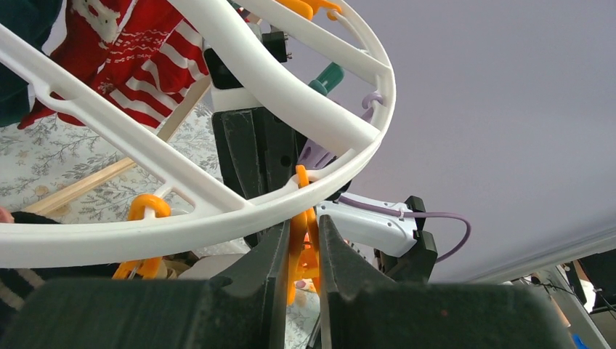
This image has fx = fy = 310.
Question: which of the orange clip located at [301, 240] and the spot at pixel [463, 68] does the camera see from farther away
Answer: the spot at pixel [463, 68]

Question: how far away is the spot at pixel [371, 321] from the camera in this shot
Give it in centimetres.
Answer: 3.1 centimeters

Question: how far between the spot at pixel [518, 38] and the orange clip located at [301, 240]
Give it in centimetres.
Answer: 70.8 centimeters

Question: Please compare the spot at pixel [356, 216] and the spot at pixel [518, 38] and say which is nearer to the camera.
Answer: the spot at pixel [356, 216]

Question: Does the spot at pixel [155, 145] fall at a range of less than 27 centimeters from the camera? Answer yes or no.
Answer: yes

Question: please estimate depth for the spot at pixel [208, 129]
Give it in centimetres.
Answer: 83.3 centimeters

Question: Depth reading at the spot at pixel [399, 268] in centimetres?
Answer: 44.0 centimeters

